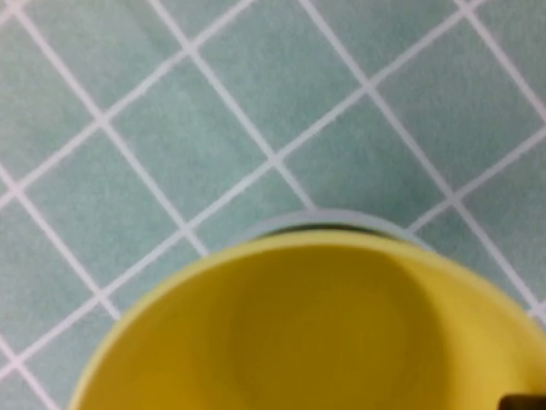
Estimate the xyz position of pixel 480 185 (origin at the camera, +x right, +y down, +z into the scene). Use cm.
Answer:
(7.2, -0.7, 26.6)

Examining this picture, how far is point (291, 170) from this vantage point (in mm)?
270

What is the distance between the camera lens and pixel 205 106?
0.886 ft

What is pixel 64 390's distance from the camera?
28.2 cm

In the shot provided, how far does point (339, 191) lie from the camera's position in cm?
26.9

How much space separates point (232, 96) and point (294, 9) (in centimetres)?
3.6

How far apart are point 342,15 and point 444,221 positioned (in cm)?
8.0

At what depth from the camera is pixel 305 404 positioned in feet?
0.666

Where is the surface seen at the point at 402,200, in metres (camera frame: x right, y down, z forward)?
(0.045, -0.001, 0.268)

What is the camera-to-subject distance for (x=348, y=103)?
0.874 feet

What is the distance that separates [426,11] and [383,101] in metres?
0.033

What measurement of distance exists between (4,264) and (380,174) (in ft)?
0.466

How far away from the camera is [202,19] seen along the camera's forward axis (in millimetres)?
268

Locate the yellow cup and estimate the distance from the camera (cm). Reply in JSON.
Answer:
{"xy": [325, 395], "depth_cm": 20.3}

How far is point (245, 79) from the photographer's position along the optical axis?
0.880ft
